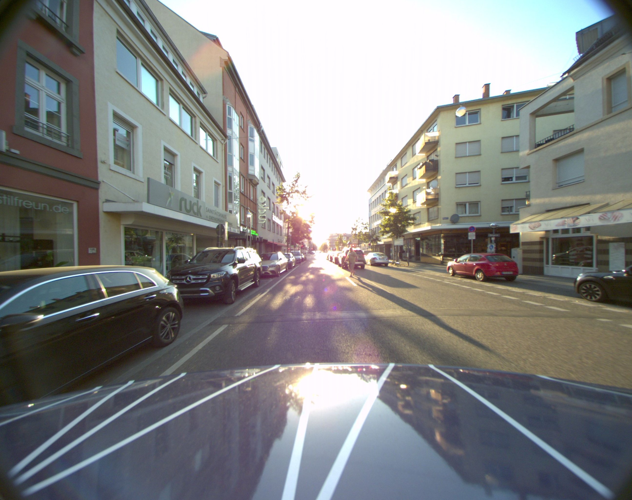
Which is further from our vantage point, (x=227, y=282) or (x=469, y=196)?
(x=469, y=196)

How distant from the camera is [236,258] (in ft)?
25.9

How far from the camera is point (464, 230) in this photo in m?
22.6

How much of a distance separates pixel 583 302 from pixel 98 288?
475 inches

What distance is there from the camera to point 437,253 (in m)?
27.5

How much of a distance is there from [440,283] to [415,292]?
3448mm

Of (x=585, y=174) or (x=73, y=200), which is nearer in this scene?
(x=73, y=200)

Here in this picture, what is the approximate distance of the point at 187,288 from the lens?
236 inches

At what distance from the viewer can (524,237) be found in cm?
1396

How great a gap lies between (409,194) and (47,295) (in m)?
33.9

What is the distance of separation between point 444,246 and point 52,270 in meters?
31.7

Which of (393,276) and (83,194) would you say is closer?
(83,194)

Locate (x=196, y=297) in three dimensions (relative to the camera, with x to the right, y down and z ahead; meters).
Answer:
(-3.31, 1.24, 6.09)

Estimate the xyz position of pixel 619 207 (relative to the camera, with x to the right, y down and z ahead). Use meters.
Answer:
(13.01, -1.94, 9.55)

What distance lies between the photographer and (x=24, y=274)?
625cm

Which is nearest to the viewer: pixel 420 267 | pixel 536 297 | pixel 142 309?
pixel 142 309

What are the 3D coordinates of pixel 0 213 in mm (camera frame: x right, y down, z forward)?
(-7874, -968, 5522)

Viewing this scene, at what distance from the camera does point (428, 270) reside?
18362 millimetres

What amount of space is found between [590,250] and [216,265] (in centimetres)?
1756

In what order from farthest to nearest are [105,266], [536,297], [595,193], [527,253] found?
[527,253], [595,193], [536,297], [105,266]

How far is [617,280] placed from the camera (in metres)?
6.25

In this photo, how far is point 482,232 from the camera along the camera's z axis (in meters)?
22.2

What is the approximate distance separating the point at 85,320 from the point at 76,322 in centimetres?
8
